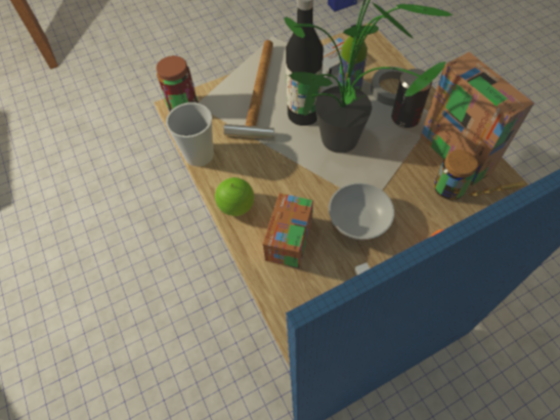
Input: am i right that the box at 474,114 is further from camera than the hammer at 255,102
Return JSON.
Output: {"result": false}
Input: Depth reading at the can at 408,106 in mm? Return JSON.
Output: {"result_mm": 982}
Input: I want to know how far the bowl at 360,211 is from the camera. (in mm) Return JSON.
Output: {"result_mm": 933}
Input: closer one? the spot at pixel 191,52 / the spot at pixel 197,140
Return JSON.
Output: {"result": "spot at pixel 197,140"}
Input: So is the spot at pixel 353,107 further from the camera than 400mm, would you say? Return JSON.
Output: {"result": true}
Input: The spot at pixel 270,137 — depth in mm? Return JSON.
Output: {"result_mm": 1024}
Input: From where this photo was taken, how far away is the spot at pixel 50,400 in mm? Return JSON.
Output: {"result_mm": 1450}
